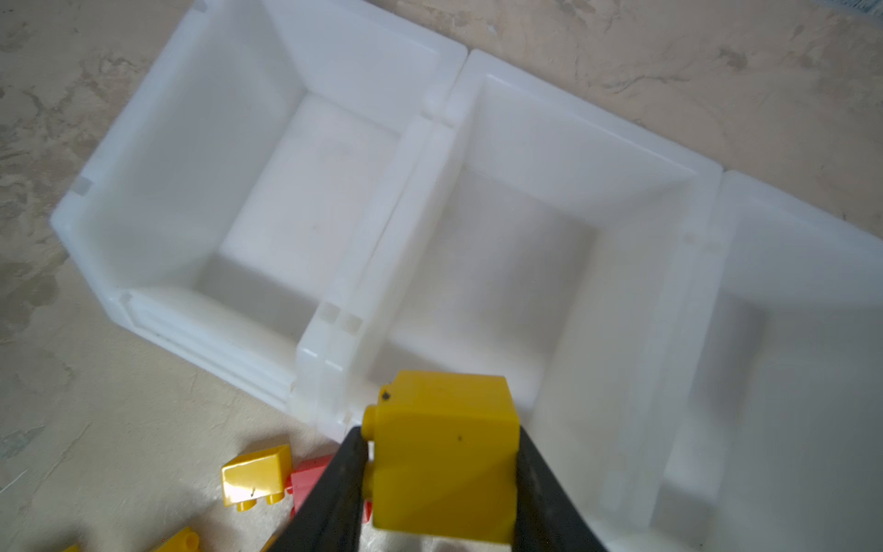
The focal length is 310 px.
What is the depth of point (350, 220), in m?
0.20
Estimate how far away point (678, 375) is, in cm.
12.0
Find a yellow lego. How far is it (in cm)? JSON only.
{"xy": [439, 426], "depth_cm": 8.1}
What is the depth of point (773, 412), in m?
0.18
